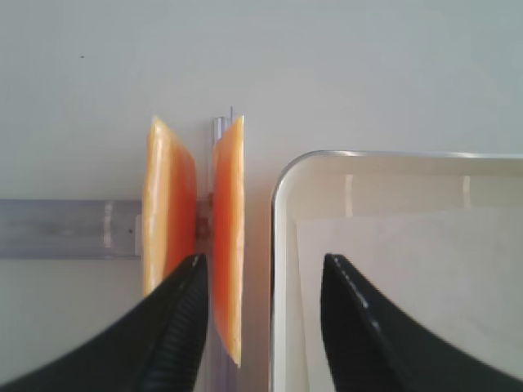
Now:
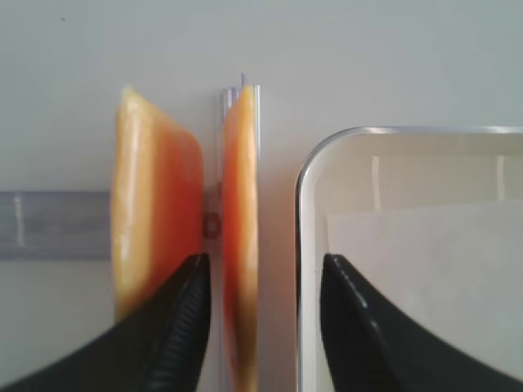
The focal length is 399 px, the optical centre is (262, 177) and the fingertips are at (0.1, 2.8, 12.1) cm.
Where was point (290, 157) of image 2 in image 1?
[266, 172]
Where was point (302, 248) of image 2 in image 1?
[276, 249]
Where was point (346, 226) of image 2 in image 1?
[312, 230]
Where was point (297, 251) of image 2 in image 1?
[272, 251]
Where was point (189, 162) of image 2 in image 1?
[188, 176]
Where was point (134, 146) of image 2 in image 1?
[158, 162]
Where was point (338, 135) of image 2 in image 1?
[308, 155]
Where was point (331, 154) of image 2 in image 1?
[300, 171]
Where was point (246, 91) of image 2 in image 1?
[238, 119]
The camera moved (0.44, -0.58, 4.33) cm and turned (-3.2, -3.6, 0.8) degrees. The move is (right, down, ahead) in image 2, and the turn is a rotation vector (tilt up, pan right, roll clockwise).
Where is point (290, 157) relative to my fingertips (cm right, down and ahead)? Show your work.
Match in image 1: (266, 172)
Lens distortion: small
Without the rotation = (266, 172) rotated by (3.2, 3.6, -0.8) degrees = (291, 149)
Disparity in y = 149 - 157 = -8 px, too small to triangulate
Depth by eye ≈ 19.7 cm
Right of the camera = (x - centre x) · depth / focal length = (290 - 262) · 19.7 / 399 = 1.4 cm
Down from the camera = (y - centre y) · depth / focal length = (157 - 177) · 19.7 / 399 = -1.0 cm
Offset = (right, down, depth) - fingertips = (1.4, -1.0, 19.7) - (0.1, 2.8, 12.1) = (1.3, -3.8, 7.6) cm
Is that point where the fingertips would close? no
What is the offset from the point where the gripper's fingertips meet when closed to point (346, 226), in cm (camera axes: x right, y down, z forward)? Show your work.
Match in image 1: (312, 230)
Lens distortion: small
Without the rotation = (312, 230) rotated by (3.2, 3.6, -0.8) degrees = (338, 207)
Disparity in y = 207 - 226 = -19 px
Pixels from centre = 207 - 177 = 30 px
Depth = (focal length · move down - pixels from centre · move ahead) / disparity = (399 · (-0.58) - 30 · 4.33) / (-19) = (-231.42 - 129.9) / (-19) = -361.32 / (-19) = 19.0 cm
Right of the camera = (x - centre x) · depth / focal length = (346 - 262) · 19.0 / 399 = 4.0 cm
Down from the camera = (y - centre y) · depth / focal length = (226 - 177) · 19.0 / 399 = 2.3 cm
Offset = (right, down, depth) - fingertips = (4.0, 2.3, 19.0) - (0.1, 2.8, 12.1) = (3.9, -0.5, 6.9) cm
Is that point where the fingertips would close? no
